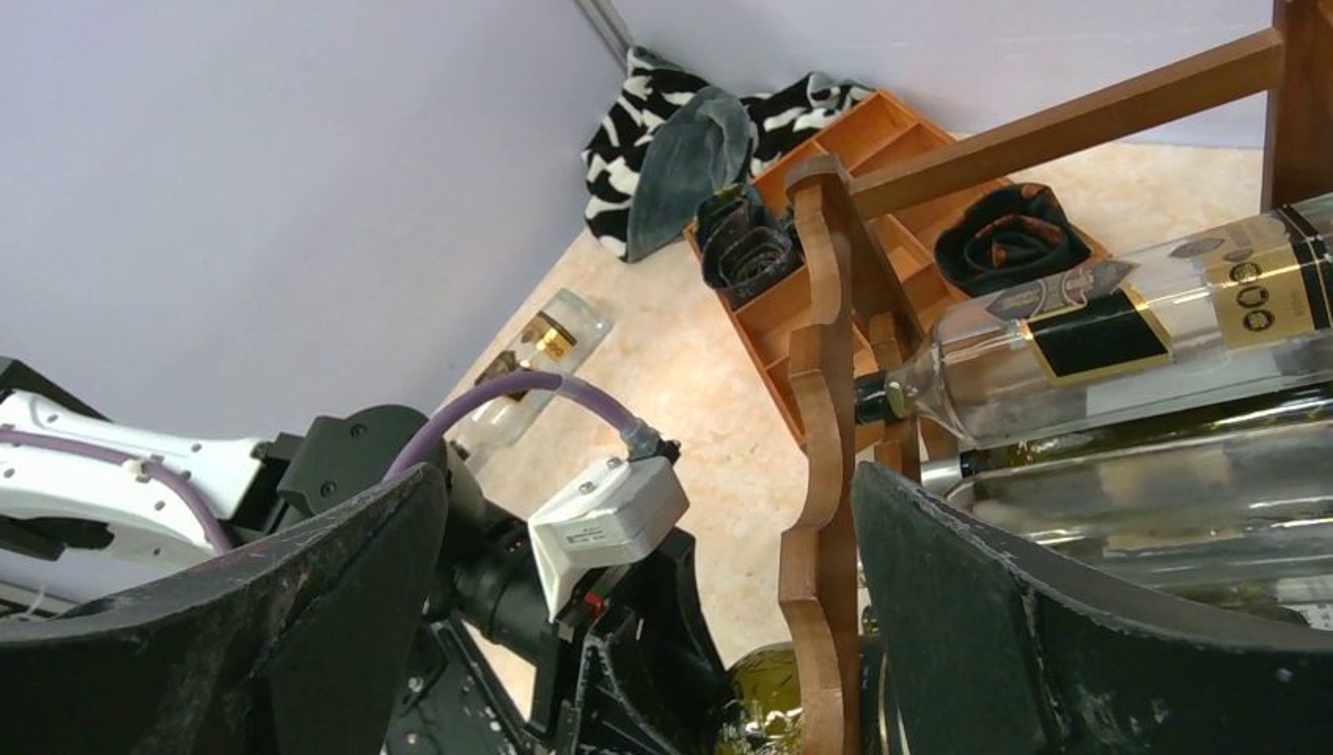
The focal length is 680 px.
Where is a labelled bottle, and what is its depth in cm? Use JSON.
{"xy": [1178, 326], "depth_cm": 28.8}
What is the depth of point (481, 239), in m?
0.979
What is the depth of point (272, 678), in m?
0.082
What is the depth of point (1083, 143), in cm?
31.1
